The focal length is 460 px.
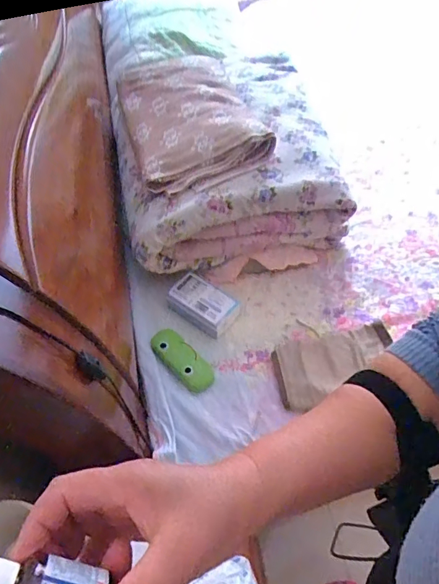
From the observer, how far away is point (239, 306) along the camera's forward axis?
104.0cm

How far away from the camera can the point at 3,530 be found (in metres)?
0.581

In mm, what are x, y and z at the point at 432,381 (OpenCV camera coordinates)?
(160, 67, 346)

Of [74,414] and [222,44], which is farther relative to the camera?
[222,44]

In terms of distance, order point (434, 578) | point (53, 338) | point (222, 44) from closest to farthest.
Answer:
point (434, 578), point (53, 338), point (222, 44)

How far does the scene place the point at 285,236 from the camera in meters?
1.055

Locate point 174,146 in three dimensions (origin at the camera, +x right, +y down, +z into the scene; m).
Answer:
(-0.101, -0.323, 1.023)

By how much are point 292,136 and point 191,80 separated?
30.5 centimetres

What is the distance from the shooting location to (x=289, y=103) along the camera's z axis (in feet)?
3.724

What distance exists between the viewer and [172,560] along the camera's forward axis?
0.822 feet

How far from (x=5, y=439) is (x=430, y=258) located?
0.981 meters

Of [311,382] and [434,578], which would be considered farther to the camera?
[311,382]

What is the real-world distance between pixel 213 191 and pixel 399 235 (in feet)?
1.712

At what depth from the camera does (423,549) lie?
0.772ft

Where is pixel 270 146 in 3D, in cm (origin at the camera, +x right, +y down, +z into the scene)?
(10.9, -31.0, 98.6)

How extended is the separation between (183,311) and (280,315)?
220 mm

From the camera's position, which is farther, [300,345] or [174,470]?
[300,345]

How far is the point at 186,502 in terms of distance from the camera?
26.9 centimetres

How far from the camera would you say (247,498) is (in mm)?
279

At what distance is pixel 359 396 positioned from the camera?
352mm

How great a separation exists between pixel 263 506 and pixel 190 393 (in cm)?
65.8

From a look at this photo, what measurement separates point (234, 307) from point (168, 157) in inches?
14.37

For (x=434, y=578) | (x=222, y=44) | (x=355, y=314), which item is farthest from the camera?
(x=222, y=44)
